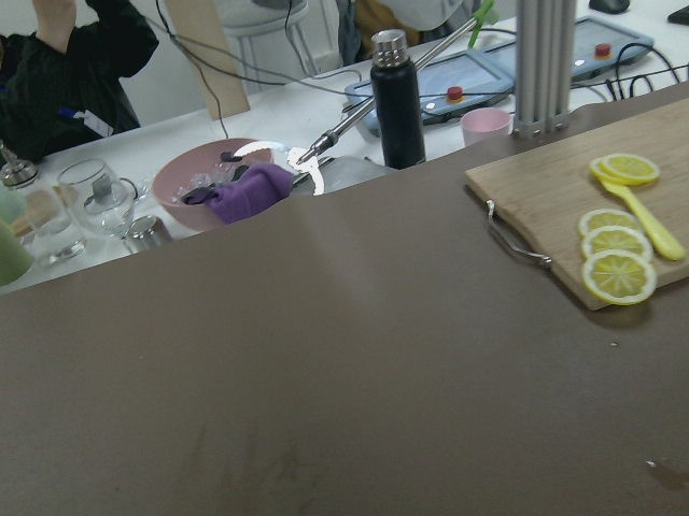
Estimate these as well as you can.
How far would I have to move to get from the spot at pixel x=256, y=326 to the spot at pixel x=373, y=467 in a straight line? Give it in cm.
Estimated: 13.4 centimetres.

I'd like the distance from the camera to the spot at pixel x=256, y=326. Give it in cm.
38.7 centimetres or so.

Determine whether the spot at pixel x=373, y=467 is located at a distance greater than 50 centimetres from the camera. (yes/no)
no

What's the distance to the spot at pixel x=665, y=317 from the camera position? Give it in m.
The spot at pixel x=665, y=317 sits about 0.377 metres away.

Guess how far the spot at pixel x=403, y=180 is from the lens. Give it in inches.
Approximately 19.8 inches.

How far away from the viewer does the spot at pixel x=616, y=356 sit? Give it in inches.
Around 14.3 inches.

